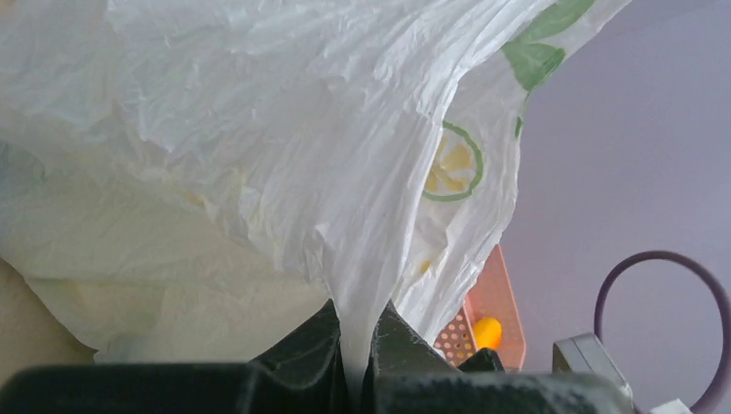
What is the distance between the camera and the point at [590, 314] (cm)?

I'd estimate 73.1 cm.

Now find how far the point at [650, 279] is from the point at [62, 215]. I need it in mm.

About 807 mm, straight-line.

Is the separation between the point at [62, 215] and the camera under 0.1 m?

No.

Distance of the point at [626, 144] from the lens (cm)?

It's 76.4 cm away.

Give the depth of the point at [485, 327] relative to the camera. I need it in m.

I'd say 0.703 m.

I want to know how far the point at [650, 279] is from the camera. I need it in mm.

Roughly 689 mm.

